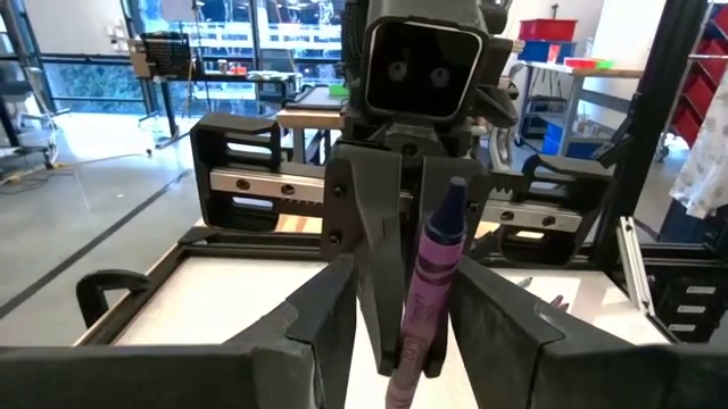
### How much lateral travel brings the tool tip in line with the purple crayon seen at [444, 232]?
Approximately 0.7 cm to the right.

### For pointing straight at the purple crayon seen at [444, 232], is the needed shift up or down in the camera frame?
Looks like up.

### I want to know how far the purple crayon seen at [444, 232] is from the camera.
About 8.4 cm from the camera.

